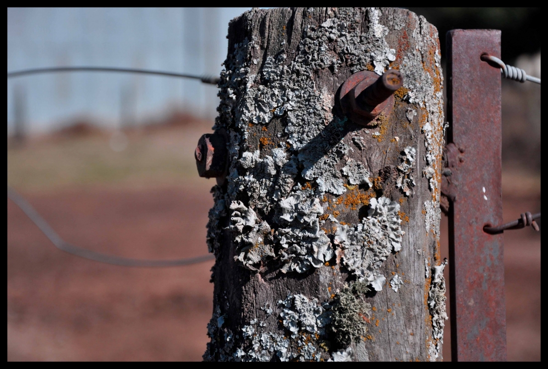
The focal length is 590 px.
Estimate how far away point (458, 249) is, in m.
0.452
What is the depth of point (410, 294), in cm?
41.9
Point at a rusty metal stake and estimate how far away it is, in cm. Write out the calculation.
Pixel: (474, 199)
Endpoints: (472, 29), (477, 358)
Size in the image = √((477 − 472)² + (358 − 29)²) = 329 px
True size ≈ 25.7 cm
Distance from the camera = focal length × true size / size in the image = 590 × 25.7 / 329 = 46.1 cm
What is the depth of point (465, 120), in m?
0.461
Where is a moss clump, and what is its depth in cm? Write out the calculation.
Pixel: (349, 314)
Endpoints: (342, 347), (358, 282)
Size in the image = √((358 − 342)² + (347 − 282)²) = 67 px
True size ≈ 4.6 cm
Distance from the camera = focal length × true size / size in the image = 590 × 4.6 / 67 = 40.5 cm
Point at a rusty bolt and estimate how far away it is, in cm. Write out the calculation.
Pixel: (369, 95)
Endpoints: (343, 111), (402, 75)
Size in the image = √((402 − 343)² + (111 − 75)²) = 69 px
True size ≈ 4.7 cm
Distance from the camera = focal length × true size / size in the image = 590 × 4.7 / 69 = 40.2 cm
